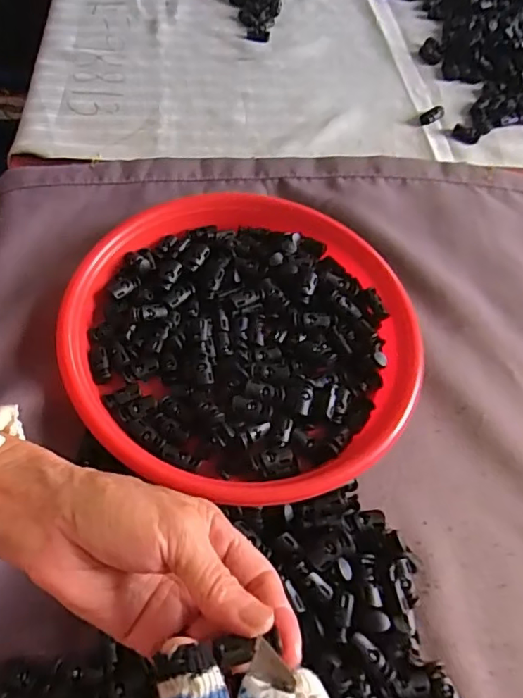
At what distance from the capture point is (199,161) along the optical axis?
0.50m

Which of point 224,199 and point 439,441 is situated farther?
point 224,199

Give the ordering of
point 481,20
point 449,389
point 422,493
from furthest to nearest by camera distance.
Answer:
point 481,20 → point 449,389 → point 422,493

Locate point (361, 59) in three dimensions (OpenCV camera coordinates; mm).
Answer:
(114, -346, 640)

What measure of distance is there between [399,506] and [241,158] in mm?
344

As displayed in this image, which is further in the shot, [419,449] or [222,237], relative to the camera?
[222,237]

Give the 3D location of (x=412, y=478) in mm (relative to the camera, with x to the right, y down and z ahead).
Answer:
(96, 84, 379)

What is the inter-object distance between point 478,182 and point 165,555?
1.506ft

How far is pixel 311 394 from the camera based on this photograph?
1.245ft

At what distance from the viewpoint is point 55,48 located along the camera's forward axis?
0.59 metres

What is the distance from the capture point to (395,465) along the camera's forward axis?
381 millimetres

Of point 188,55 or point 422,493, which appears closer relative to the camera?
point 422,493

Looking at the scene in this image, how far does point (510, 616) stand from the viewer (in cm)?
34.8

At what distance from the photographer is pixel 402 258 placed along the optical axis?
466mm

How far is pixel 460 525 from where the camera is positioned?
371 millimetres

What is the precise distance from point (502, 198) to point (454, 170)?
5.0 centimetres

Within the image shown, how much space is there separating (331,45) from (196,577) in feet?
2.10

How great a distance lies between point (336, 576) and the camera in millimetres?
323

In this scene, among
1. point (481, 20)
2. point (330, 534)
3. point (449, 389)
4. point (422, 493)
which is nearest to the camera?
point (330, 534)

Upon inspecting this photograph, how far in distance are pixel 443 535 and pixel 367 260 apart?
0.20m

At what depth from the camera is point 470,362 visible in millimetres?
428

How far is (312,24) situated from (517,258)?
0.40 m

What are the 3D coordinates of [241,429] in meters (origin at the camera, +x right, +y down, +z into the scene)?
(-0.016, 0.053, 0.363)
